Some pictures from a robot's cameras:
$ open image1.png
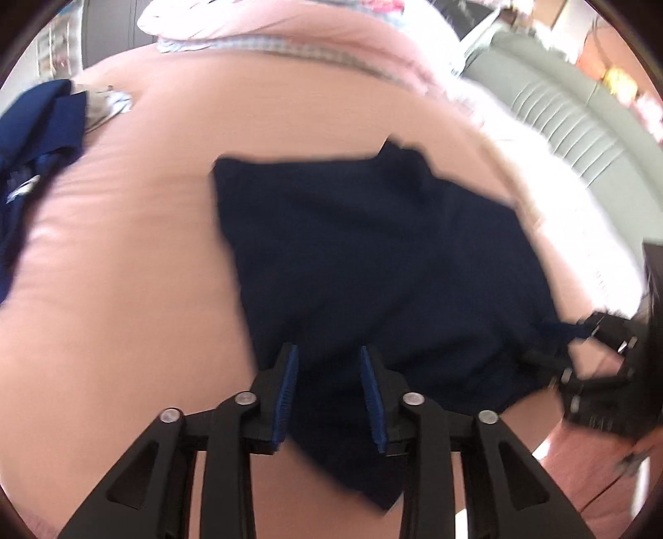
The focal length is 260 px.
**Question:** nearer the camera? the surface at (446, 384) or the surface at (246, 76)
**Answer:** Going with the surface at (446, 384).

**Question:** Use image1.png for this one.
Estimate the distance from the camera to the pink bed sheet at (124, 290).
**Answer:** Maybe 133 mm.

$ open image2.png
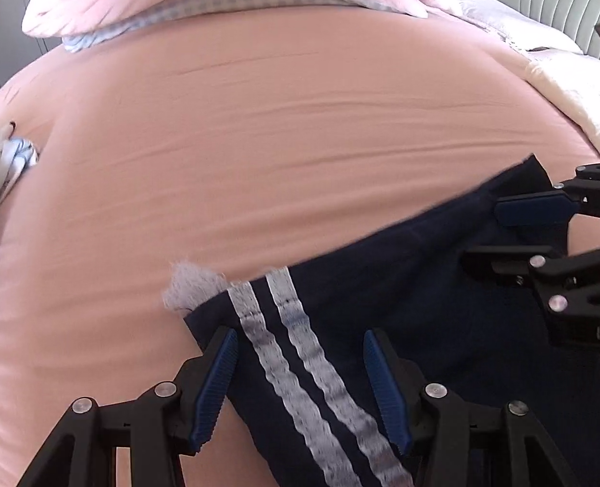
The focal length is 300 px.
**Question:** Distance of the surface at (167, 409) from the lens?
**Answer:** 64 mm from the camera.

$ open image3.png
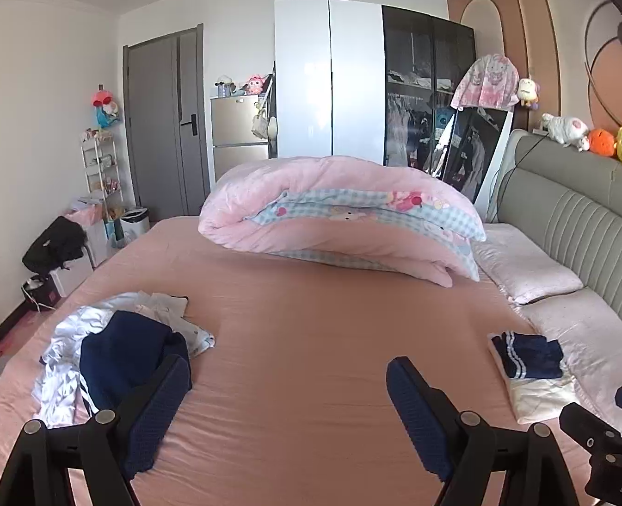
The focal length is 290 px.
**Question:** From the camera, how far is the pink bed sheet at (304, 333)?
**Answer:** Roughly 661 mm from the viewpoint.

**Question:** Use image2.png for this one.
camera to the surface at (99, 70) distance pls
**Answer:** 307 mm from the camera.

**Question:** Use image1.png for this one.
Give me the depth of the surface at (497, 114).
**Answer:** 646 mm.

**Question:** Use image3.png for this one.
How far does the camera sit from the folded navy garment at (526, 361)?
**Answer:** 489 mm or so.

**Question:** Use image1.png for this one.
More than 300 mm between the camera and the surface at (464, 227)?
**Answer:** No.

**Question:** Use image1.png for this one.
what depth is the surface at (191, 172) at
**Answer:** Somewhere near 199 mm.

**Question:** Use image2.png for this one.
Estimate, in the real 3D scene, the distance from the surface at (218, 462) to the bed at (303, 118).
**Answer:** Around 212 mm, point to point.

